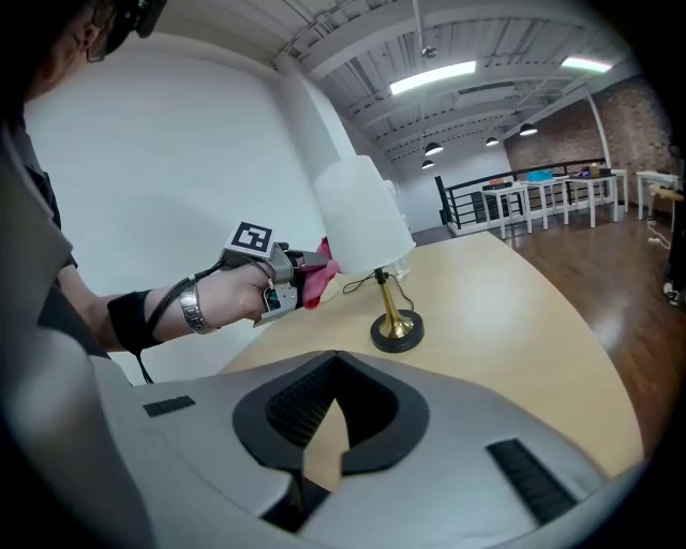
Depth estimate for the shade at (358, 210), please.
Answer: 23.3 cm
hey which is further back, point (207, 191) or point (458, 219)
Answer: Point (458, 219)
Camera-to-point (372, 137) range?
Answer: 389.6 cm
Depth to point (370, 231), please.
Answer: 23.6 cm
Estimate the distance between the camera and point (228, 344).
Answer: 52.6 cm
Is point (330, 238) further away from the camera than point (273, 161)?
Answer: No
how far away is the shade at (358, 210) from point (370, 231)
Answer: 3.6 cm
